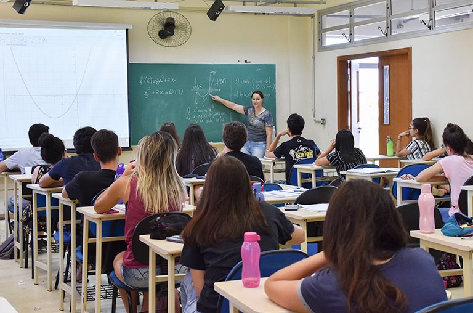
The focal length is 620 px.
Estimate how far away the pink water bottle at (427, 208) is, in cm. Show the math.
Edge pixels: (426, 183), (426, 233)
Actual span ≈ 25.1 cm
Span in pixels = 233 − 183 = 50 px
Depth = focal length × actual span ÷ span in pixels = 620 × 25.1 ÷ 50 = 311.2 cm
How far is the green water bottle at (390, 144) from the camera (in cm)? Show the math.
Edge pixels: (389, 136), (390, 156)
Actual span ≈ 27.1 cm
Span in pixels = √((390 − 389)² + (156 − 136)²) = 20 px
Depth = focal length × actual span ÷ span in pixels = 620 × 27.1 ÷ 20 = 840.1 cm
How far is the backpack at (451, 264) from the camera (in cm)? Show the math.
Edge pixels: (443, 252), (458, 286)
Actual span ≈ 26.8 cm
Span in pixels = √((458 − 443)² + (286 − 252)²) = 37 px
Depth = focal length × actual span ÷ span in pixels = 620 × 26.8 ÷ 37 = 449.1 cm
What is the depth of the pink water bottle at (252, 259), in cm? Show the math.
Edge pixels: (250, 231), (250, 288)
Actual span ≈ 20.2 cm
Span in pixels = 288 − 231 = 57 px
Depth = focal length × actual span ÷ span in pixels = 620 × 20.2 ÷ 57 = 219.7 cm
